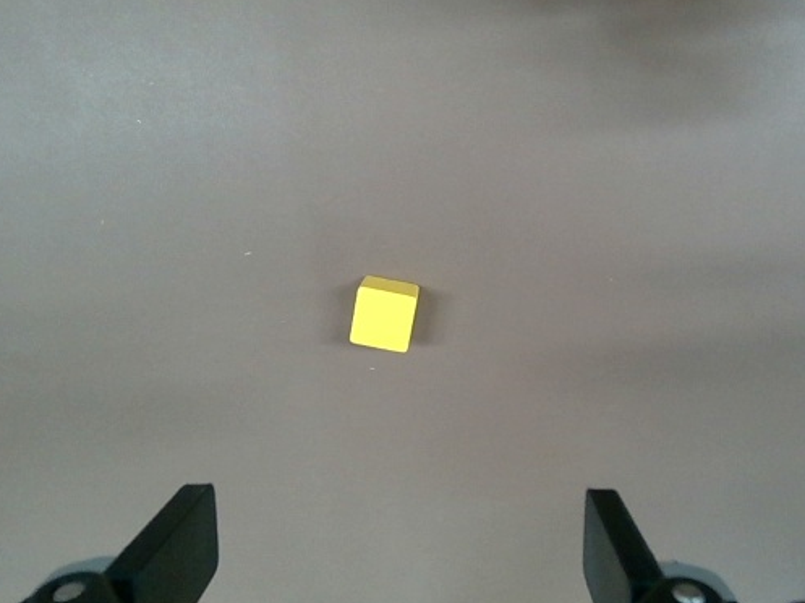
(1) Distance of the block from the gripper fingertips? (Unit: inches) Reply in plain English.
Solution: That's about 14.3 inches.
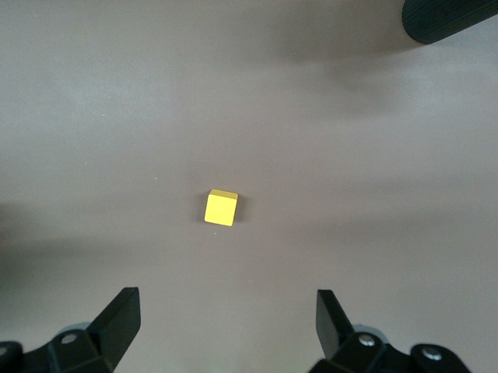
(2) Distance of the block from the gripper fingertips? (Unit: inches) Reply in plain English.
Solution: That's about 14.3 inches.
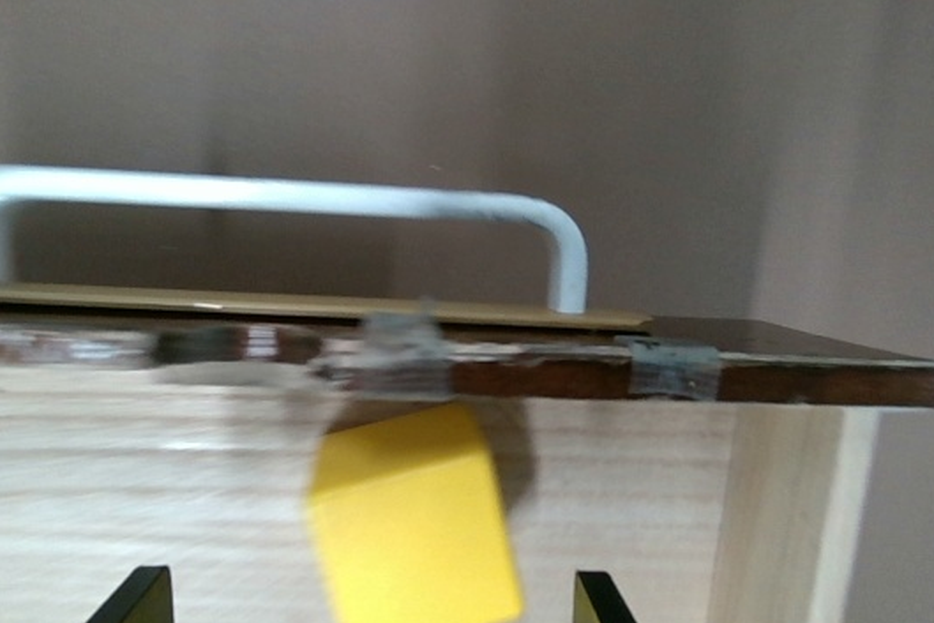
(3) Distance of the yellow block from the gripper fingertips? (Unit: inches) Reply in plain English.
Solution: That's about 1.1 inches.
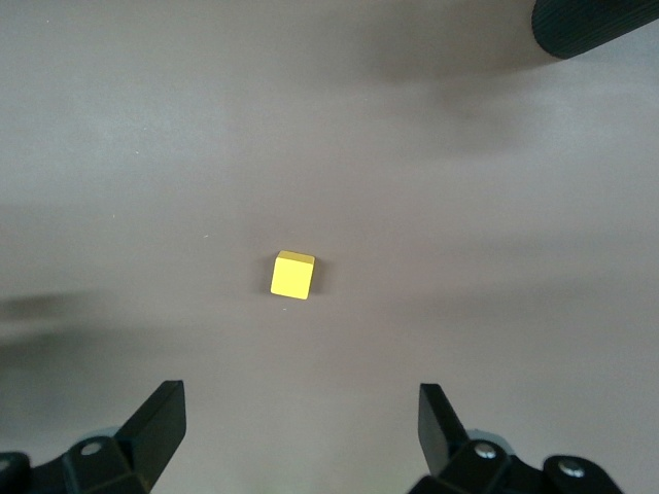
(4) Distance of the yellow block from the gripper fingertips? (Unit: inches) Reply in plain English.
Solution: That's about 14.3 inches.
